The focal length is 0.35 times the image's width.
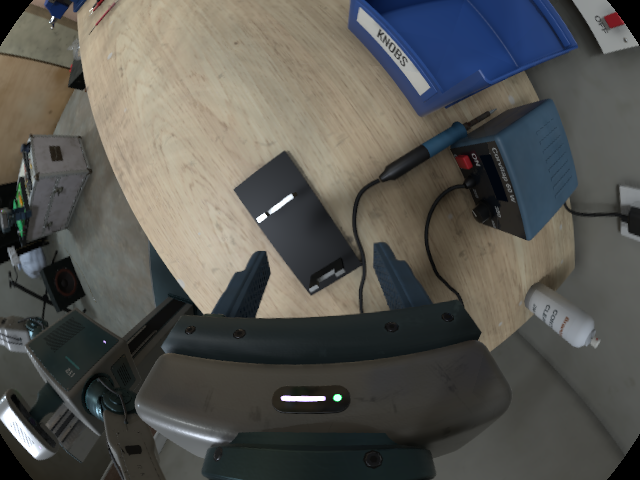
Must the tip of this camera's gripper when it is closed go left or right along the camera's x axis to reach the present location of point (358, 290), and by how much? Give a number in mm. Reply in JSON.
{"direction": "right", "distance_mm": 46}

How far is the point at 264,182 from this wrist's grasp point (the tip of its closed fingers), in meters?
0.11

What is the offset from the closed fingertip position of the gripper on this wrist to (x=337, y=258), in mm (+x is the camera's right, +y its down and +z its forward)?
(19, 7, 83)

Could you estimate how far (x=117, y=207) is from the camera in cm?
112.7

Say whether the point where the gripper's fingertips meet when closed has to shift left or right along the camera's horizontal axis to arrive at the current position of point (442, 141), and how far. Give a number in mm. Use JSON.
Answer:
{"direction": "right", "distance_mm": 130}

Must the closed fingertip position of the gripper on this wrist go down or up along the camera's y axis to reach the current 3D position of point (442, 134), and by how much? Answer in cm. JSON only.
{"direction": "up", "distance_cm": 12.7}

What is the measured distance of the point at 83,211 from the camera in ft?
3.73

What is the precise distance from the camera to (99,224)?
1.16 meters

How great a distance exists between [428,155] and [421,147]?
1.1 centimetres

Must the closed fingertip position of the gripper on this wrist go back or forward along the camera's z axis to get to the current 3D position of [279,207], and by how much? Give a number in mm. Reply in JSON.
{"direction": "forward", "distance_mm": 48}

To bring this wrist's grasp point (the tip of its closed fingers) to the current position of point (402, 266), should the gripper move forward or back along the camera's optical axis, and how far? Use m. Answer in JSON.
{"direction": "back", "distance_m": 0.041}

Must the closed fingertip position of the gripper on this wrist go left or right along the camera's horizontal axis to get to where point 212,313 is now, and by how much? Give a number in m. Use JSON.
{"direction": "left", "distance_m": 0.052}

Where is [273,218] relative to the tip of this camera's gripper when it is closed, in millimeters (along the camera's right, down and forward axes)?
(-50, -37, 73)

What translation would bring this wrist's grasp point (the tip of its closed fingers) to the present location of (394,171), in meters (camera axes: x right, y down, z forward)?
(0.074, -0.082, 0.047)

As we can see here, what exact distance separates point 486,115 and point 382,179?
0.17m

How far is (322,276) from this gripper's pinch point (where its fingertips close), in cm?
7.0

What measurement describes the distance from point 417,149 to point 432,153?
17 mm

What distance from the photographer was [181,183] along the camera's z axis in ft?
0.77

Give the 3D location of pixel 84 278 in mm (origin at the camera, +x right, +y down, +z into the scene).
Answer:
(-2276, 372, 1299)

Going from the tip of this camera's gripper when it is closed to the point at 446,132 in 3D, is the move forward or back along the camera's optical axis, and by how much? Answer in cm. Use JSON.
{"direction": "forward", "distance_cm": 3.5}
